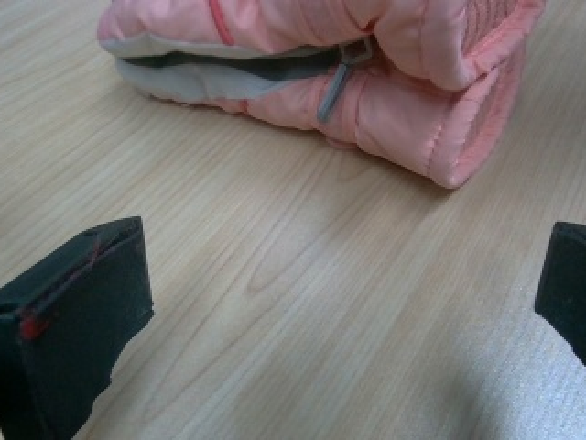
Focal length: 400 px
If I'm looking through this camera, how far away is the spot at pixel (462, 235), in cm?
Around 14.2 cm

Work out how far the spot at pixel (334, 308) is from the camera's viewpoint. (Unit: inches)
Around 5.2 in

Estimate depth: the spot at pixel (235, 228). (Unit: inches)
Around 6.2 in

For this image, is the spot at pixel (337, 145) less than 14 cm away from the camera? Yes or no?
No

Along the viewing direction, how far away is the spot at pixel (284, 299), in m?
Around 0.137 m

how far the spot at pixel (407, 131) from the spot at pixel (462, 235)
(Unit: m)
Around 0.043 m

